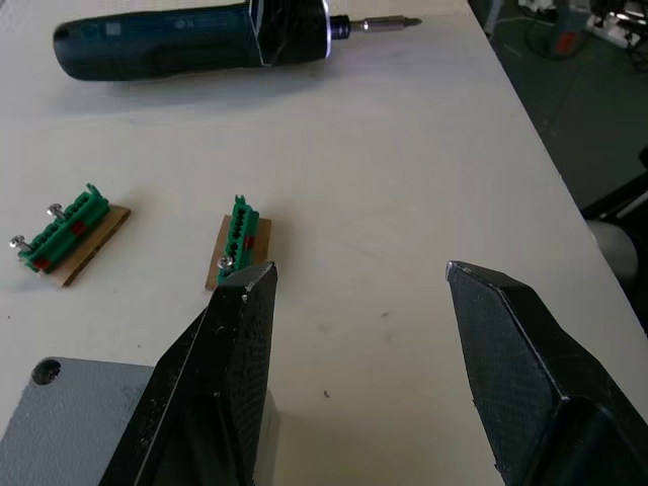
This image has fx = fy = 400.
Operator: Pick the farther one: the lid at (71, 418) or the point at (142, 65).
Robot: The point at (142, 65) is the farther one.
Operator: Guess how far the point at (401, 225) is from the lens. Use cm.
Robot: About 21.5 cm from the camera.
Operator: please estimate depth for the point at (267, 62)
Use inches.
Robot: Around 10.0 in.
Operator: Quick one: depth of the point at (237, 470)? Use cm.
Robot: About 6.6 cm from the camera.
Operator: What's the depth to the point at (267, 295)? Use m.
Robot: I'd estimate 0.091 m.
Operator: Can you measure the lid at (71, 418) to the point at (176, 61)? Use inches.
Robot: Looks like 8.6 in.
